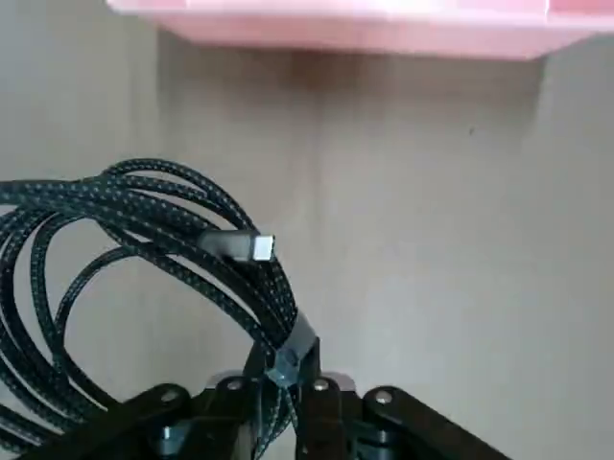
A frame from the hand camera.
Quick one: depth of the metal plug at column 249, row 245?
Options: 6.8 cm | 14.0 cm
14.0 cm
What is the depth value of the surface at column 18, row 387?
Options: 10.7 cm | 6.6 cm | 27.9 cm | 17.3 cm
17.3 cm
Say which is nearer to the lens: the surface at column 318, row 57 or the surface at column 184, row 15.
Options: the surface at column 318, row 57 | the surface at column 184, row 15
the surface at column 184, row 15
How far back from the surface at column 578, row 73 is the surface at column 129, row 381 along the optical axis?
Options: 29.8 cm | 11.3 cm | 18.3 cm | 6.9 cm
11.3 cm
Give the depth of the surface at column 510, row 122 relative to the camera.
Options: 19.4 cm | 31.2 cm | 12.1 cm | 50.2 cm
31.2 cm
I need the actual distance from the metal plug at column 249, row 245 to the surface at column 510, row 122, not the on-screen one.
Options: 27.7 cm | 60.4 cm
27.7 cm
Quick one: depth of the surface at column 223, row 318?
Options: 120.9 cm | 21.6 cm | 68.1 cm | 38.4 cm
38.4 cm
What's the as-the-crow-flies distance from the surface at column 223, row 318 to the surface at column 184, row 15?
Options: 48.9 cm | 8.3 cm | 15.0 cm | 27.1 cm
27.1 cm
